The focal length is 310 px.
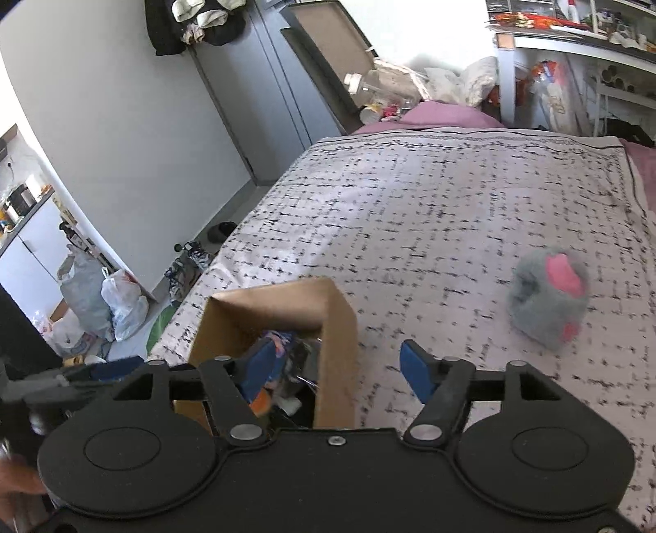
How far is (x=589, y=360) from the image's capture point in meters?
0.221

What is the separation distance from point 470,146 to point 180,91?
141.2cm

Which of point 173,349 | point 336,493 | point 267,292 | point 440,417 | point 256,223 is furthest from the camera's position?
point 256,223

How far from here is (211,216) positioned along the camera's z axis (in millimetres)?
1546

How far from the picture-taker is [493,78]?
60.7 centimetres

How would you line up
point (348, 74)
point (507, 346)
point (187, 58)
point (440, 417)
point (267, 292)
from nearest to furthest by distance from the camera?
1. point (440, 417)
2. point (507, 346)
3. point (267, 292)
4. point (348, 74)
5. point (187, 58)

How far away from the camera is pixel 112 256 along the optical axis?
112.4 centimetres

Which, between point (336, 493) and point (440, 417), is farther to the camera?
point (440, 417)

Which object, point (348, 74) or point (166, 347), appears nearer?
point (166, 347)

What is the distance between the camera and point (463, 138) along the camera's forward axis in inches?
22.12

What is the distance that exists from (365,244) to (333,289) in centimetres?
17.5

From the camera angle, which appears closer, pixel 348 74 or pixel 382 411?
pixel 382 411

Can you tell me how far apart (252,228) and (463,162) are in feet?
1.376

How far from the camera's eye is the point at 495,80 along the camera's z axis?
0.601m

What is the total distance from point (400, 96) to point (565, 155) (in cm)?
53.6

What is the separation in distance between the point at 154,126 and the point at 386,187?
1240 mm

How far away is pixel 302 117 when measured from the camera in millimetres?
1311

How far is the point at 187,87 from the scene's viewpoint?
1.230m

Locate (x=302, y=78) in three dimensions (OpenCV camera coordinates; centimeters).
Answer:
(-14.9, -84.2, 114.8)

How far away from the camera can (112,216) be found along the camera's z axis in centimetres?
105.5

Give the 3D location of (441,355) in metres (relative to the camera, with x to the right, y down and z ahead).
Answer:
(0.106, 0.086, 0.291)

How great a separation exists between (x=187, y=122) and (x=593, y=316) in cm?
168.3

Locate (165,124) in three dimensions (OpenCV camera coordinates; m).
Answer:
(-0.825, -0.705, 1.191)
